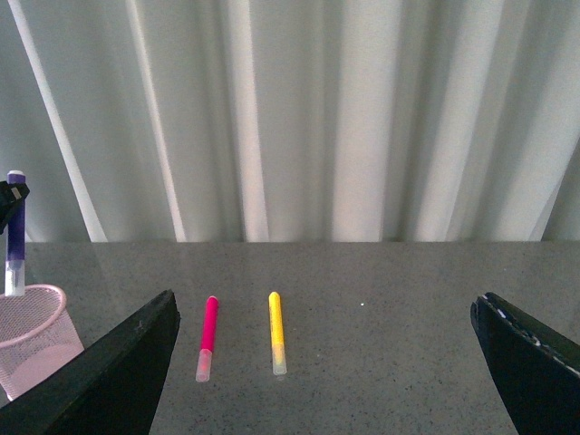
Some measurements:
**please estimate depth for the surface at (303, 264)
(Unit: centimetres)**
61.0 cm

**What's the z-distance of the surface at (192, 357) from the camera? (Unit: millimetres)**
441 mm

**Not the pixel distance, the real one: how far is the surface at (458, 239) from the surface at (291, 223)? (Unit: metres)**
0.324 m

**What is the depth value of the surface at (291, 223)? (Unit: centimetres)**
67.3 cm

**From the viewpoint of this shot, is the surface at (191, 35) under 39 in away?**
yes

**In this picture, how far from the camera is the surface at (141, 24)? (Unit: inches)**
19.0 in

